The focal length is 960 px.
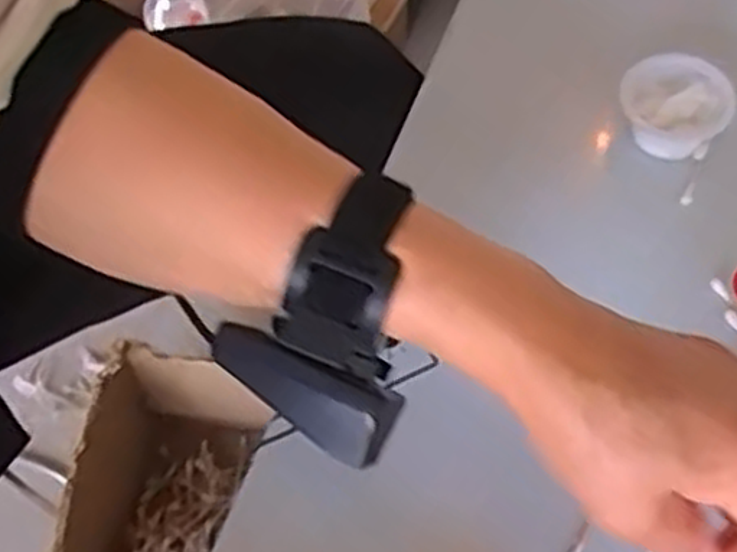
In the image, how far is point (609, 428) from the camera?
305mm

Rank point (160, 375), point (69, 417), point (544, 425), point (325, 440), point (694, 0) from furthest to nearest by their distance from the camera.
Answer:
point (69, 417) → point (160, 375) → point (694, 0) → point (325, 440) → point (544, 425)

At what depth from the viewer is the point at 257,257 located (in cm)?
32.7

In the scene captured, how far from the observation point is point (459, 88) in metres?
0.531

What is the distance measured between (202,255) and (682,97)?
0.258 m

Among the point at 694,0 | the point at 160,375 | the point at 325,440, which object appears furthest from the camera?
the point at 160,375

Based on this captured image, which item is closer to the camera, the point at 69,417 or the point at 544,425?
the point at 544,425

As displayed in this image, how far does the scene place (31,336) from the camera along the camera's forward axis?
0.459 m

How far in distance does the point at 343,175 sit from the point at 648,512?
150mm

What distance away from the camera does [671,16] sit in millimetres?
525

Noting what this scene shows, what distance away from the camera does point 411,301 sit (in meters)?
0.321

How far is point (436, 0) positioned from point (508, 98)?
0.513 meters

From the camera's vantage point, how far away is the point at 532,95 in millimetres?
523

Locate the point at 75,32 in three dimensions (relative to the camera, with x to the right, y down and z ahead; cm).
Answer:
(-10.1, -8.5, 33.4)

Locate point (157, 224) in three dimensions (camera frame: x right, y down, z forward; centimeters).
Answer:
(-7.0, -1.8, 32.6)

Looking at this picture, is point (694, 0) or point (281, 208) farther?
point (694, 0)

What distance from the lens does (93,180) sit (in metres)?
0.317

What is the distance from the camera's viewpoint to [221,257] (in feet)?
1.085

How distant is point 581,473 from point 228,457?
0.586 meters

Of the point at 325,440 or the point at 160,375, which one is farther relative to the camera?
the point at 160,375

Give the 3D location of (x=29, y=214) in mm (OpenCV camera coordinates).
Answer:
(-114, -22, 332)

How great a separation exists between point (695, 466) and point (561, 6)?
1.084 feet
